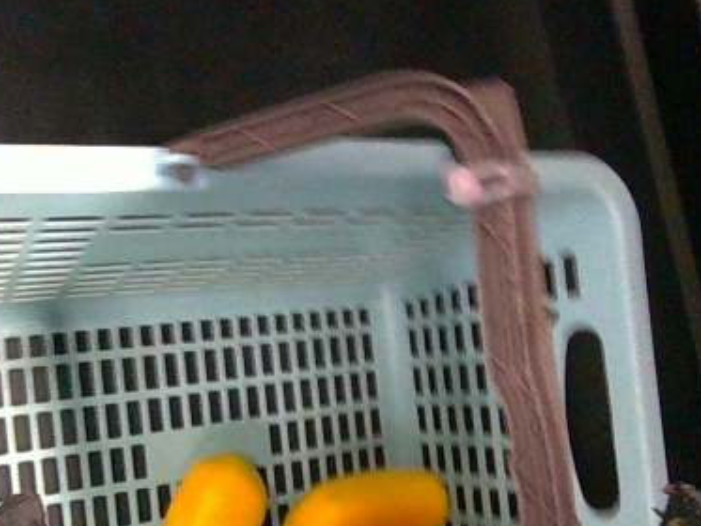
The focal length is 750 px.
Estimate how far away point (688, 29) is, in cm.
61.2
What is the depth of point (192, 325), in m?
0.481
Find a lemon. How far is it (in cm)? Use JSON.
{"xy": [218, 508], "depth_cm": 44.0}
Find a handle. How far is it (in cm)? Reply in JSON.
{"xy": [476, 119], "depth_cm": 23.1}
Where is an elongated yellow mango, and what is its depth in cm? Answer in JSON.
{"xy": [376, 517], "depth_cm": 48.6}
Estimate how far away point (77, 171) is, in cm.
28.0
